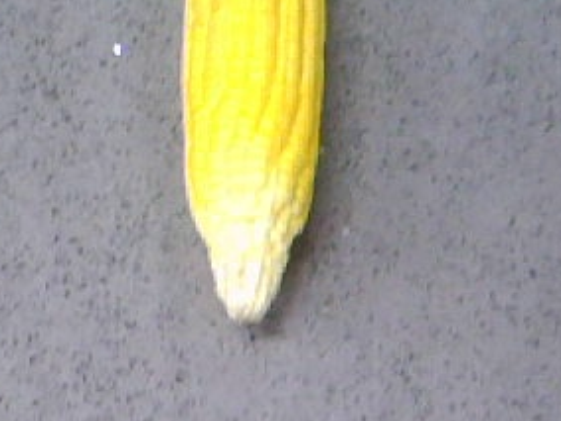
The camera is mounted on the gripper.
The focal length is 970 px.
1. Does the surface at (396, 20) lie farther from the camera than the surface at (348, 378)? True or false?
true
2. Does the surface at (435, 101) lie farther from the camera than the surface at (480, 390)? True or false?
true
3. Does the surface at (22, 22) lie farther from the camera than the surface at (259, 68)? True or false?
true
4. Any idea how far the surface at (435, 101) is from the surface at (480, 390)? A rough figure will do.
12 cm
